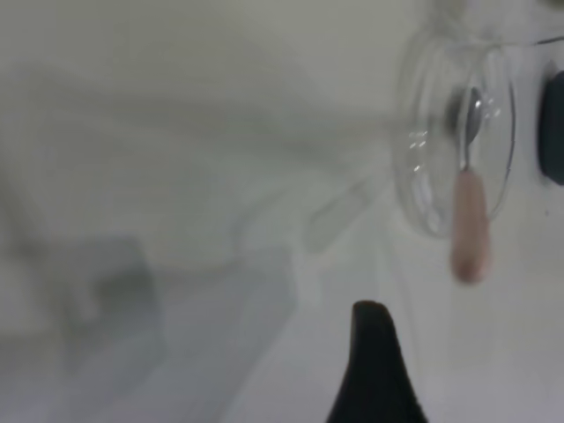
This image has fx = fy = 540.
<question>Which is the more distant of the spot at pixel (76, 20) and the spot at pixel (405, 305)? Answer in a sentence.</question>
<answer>Of the spot at pixel (76, 20) and the spot at pixel (405, 305), the more remote from the camera is the spot at pixel (405, 305).</answer>
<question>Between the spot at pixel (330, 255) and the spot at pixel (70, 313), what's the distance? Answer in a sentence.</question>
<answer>The estimated distance from the spot at pixel (70, 313) to the spot at pixel (330, 255) is 0.096 m.</answer>
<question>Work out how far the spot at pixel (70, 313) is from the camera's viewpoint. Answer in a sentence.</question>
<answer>In camera coordinates, the spot at pixel (70, 313) has a depth of 0.111 m.</answer>
